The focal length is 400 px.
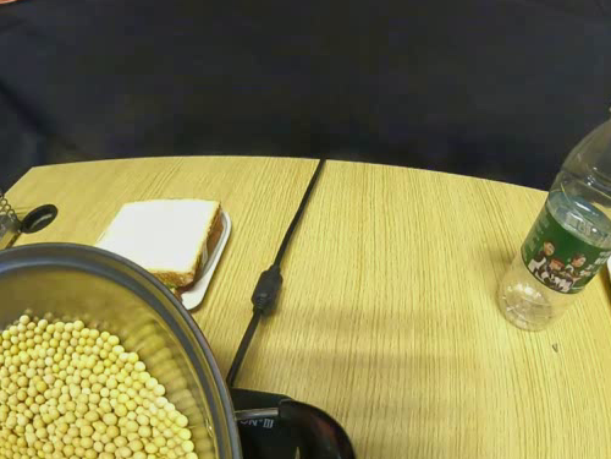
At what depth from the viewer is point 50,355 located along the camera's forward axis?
186mm

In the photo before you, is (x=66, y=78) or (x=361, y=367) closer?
(x=361, y=367)

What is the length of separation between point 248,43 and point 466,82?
0.268m

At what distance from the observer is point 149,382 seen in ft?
0.587

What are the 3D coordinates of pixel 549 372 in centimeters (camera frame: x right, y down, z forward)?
(20.5, 11.4, 26.9)

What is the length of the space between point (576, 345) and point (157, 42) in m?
0.592

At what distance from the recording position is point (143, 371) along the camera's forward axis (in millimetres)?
184

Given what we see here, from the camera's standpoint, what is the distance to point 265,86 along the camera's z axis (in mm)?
501

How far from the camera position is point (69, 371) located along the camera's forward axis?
0.181 metres

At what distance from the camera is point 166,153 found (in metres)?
0.584

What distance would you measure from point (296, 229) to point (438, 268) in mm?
143

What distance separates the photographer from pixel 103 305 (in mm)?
192

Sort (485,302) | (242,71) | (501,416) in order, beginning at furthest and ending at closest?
(242,71) > (485,302) > (501,416)

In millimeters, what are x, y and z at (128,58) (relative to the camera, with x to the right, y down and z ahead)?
(-219, -281, 466)

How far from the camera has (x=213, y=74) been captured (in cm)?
49.0

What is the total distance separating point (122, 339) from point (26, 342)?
0.068m

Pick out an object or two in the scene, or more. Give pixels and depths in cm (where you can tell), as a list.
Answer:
- wooden table (442,409)
- sandwich plate (165,235)
- black cable (273,277)
- black induction cooktop (256,447)
- water bottle (578,228)
- steel pot (26,280): 19.2 cm

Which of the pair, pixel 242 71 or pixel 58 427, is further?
pixel 242 71
